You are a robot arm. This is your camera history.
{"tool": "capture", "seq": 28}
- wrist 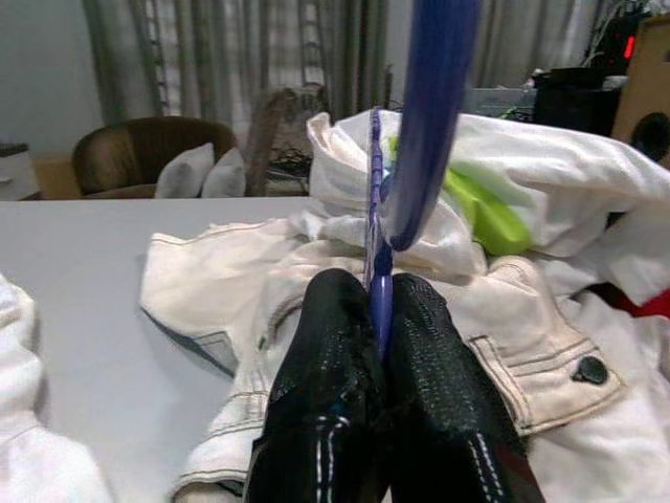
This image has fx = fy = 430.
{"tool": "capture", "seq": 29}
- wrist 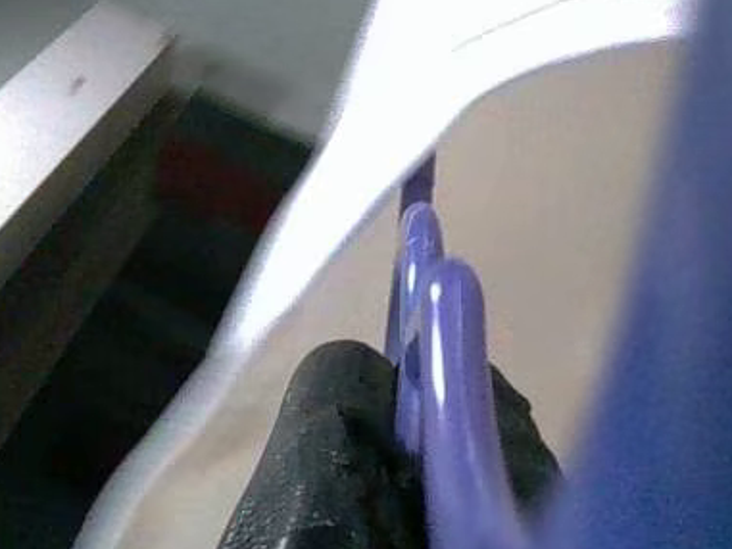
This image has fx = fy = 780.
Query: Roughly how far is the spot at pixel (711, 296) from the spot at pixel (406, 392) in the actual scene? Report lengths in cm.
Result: 4.4 centimeters
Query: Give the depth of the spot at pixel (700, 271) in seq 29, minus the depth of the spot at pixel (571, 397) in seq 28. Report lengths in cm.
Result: -12.2 centimeters
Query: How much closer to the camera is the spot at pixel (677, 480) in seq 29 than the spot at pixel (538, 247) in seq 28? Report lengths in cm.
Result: 24.3 centimeters
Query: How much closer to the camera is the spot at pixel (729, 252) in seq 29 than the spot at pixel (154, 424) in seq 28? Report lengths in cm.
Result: 16.3 centimeters
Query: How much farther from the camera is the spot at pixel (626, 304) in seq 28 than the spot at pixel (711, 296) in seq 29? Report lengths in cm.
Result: 22.5 centimeters
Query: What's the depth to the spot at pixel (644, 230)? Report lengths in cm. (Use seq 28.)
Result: 30.5 centimeters
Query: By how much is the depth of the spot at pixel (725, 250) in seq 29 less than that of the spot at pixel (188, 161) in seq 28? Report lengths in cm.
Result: 129.5 centimeters
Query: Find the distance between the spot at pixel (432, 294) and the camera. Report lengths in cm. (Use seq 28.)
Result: 8.5 centimeters
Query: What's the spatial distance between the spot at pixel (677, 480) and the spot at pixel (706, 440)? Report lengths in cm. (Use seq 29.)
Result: 0.6 centimeters
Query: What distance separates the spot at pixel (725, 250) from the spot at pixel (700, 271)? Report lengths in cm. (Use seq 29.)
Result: 0.4 centimeters
